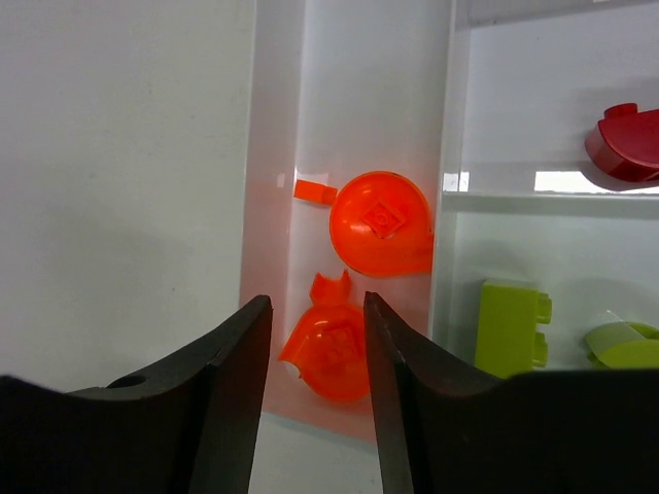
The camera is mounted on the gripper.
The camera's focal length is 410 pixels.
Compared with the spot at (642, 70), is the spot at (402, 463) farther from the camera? no
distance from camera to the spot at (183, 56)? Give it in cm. That's 25.8 centimetres.
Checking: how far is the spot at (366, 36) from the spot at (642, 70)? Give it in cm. Best guess: 11.8 centimetres.
